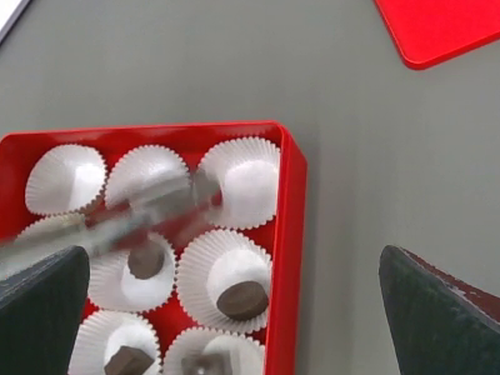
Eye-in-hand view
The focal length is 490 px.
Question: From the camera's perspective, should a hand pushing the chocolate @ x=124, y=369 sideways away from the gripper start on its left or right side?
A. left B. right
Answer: B. right

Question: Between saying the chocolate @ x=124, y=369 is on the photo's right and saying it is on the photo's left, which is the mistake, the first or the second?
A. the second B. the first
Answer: B. the first

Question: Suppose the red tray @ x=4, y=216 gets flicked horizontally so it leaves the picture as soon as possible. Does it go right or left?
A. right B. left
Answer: B. left

